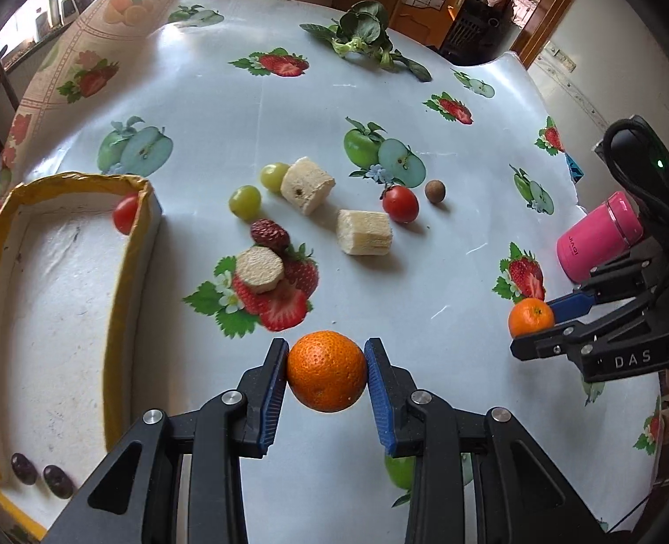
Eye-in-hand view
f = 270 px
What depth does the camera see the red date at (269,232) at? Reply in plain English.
I'd estimate 17.9 centimeters.
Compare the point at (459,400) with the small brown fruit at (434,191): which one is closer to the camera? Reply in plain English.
That's the point at (459,400).
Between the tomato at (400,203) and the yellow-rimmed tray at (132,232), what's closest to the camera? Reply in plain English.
the yellow-rimmed tray
